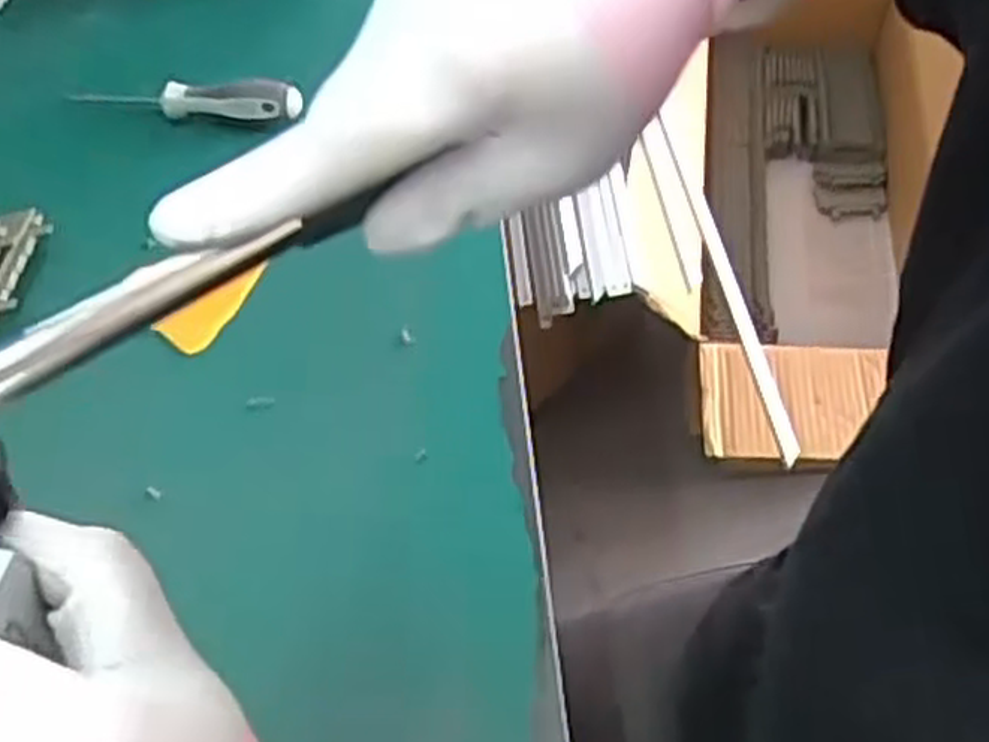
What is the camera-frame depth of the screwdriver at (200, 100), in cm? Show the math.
Edge pixels: (72, 101), (304, 101)
Actual size parallel to the image plane: about 15.0 cm
Size in the image = 304 - 72 = 232 px
Focal length: about 1070 px
Depth = focal length * actual size / size in the image = 1070 * 15.0 / 232 = 69.2 cm
